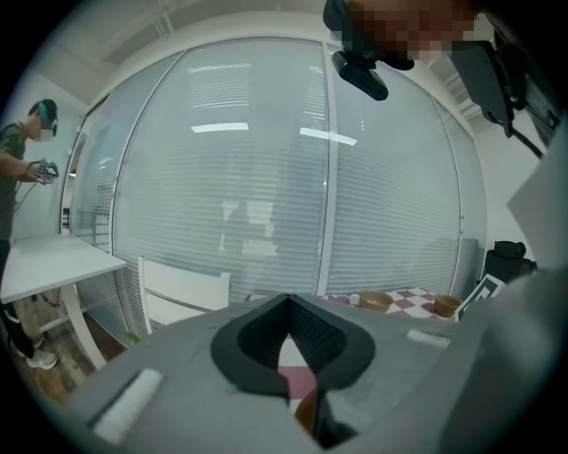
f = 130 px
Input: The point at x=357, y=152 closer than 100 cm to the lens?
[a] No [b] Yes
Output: b
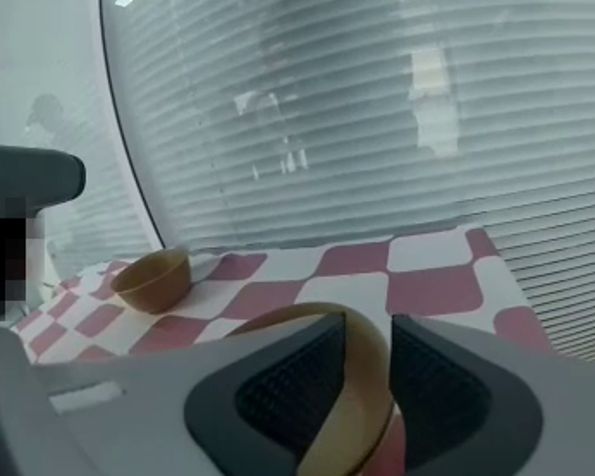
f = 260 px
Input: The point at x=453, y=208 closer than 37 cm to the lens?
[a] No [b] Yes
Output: b
